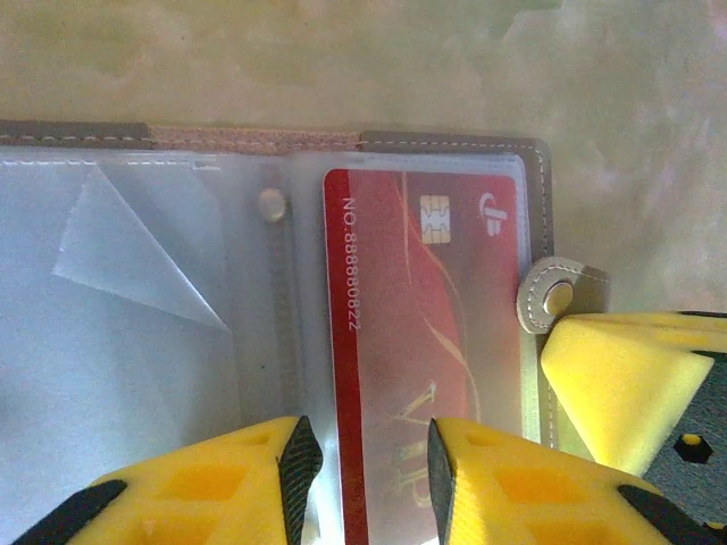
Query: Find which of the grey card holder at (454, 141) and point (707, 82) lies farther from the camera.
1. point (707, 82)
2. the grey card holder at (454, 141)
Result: 1
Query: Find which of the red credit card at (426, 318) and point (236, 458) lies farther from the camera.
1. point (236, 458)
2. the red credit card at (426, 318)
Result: 2
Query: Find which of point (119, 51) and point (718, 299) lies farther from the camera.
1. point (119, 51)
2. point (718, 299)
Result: 2
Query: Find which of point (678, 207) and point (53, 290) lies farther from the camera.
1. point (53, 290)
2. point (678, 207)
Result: 2
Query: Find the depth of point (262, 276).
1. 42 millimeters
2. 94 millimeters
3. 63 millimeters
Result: 2
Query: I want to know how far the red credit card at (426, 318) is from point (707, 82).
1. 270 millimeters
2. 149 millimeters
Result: 2
